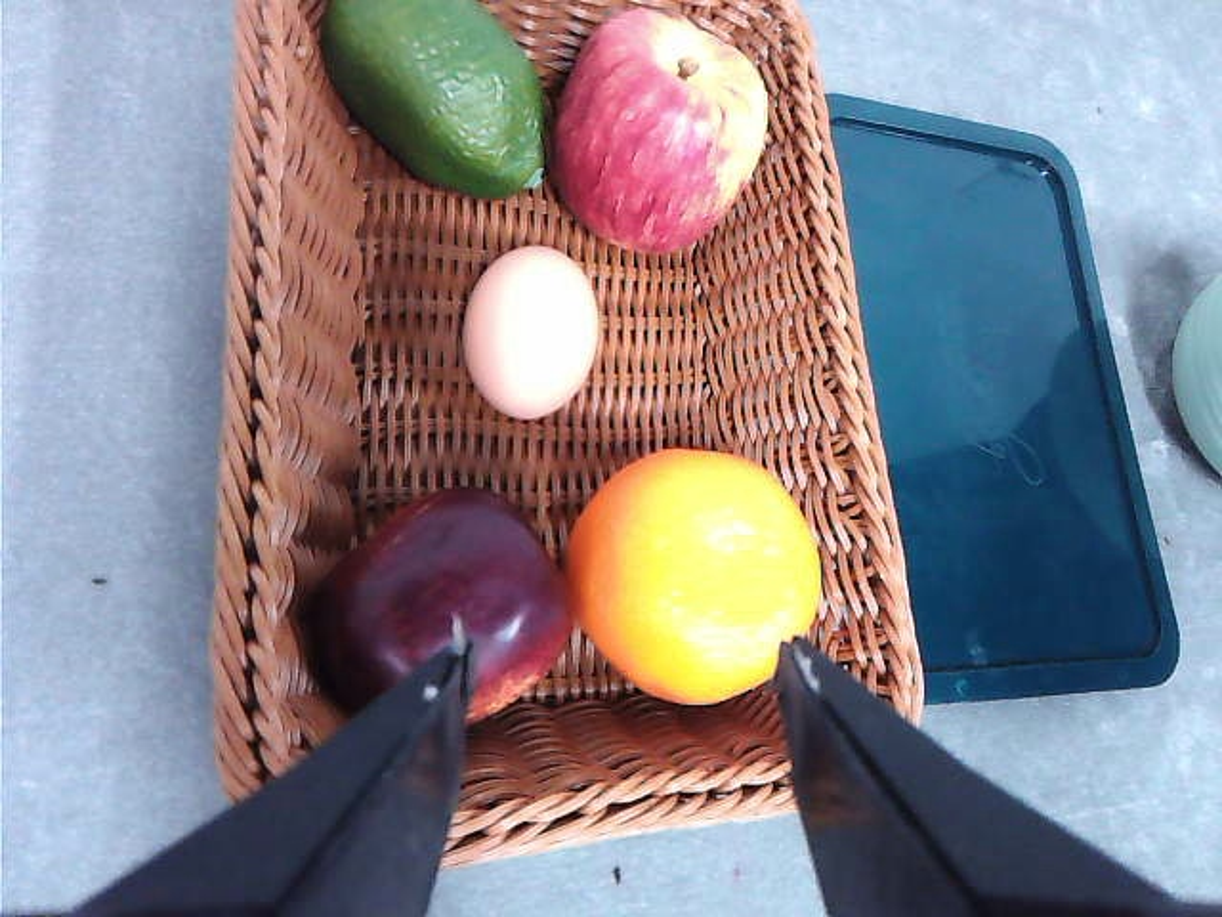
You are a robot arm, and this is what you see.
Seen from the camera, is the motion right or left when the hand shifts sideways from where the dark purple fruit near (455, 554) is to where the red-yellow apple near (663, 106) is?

right

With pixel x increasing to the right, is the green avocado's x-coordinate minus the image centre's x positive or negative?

negative

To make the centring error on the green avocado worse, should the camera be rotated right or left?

right

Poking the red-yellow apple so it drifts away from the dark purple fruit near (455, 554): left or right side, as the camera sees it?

left

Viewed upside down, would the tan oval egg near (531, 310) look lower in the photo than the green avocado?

no

